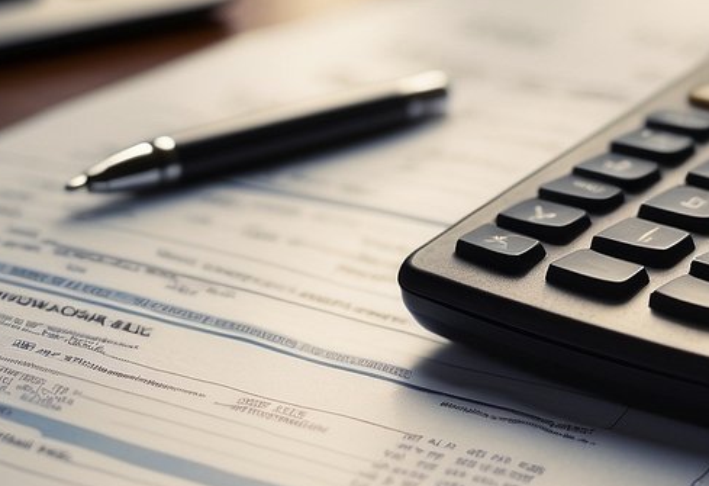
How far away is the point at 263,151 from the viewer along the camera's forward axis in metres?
0.48

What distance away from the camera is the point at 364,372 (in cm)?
37

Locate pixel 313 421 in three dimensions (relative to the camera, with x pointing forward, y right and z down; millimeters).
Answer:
(350, -8, 37)

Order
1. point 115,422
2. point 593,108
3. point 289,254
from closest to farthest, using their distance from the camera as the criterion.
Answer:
point 115,422 → point 289,254 → point 593,108

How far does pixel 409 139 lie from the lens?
50 cm

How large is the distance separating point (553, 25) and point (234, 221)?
7.4 inches

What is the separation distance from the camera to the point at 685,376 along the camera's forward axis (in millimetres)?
332

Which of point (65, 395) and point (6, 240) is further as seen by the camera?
point (6, 240)

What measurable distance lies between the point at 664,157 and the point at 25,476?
17cm

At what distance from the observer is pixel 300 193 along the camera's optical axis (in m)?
0.47

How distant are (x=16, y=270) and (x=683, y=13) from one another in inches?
11.2

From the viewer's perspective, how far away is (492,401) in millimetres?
356

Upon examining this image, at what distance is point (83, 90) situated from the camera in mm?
553

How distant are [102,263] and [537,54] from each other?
20 cm

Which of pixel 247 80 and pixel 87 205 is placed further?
pixel 247 80

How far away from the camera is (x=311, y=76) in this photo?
551mm

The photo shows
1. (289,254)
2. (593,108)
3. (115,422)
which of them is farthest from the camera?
(593,108)

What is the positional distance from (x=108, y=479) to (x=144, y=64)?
267mm

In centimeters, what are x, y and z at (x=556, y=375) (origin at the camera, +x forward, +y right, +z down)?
(36, 4, 3)

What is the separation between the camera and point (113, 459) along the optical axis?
34 cm

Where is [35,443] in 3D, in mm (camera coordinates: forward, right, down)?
(343, -64, 40)

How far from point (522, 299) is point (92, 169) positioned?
168mm

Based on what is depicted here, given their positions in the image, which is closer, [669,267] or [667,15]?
[669,267]
